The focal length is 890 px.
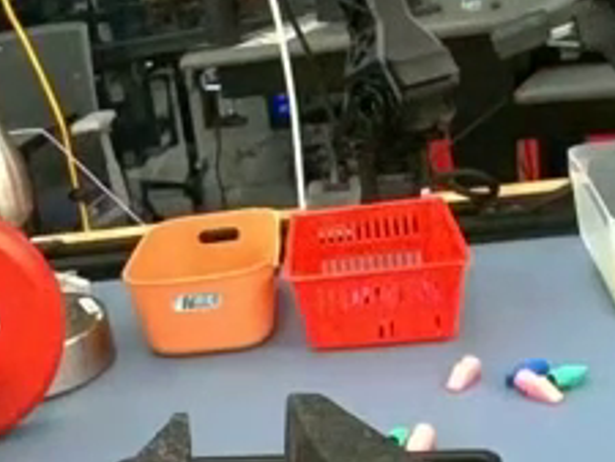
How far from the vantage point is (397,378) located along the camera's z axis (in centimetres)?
53.8

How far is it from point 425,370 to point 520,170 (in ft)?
1.917

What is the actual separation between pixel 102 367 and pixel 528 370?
27.0cm

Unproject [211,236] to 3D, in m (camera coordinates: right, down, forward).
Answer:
(-0.081, 0.005, 0.733)

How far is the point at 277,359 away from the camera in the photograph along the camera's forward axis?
579mm

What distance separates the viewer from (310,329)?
0.575 metres

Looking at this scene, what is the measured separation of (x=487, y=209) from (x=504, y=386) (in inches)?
11.67

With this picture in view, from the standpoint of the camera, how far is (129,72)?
3.191 meters

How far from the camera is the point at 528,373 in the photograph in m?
0.502

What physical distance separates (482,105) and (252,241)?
17.69 inches

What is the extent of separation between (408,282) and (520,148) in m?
0.549

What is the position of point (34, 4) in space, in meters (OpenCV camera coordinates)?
(-0.951, -0.791, 3.011)

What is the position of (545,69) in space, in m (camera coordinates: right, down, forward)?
(0.263, -0.182, 1.093)

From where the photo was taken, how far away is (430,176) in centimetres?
81.0

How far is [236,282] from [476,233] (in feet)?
0.832

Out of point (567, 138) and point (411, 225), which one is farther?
point (567, 138)

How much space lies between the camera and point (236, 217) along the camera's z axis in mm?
734

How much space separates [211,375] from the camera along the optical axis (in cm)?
56.6

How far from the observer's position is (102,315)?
0.608m
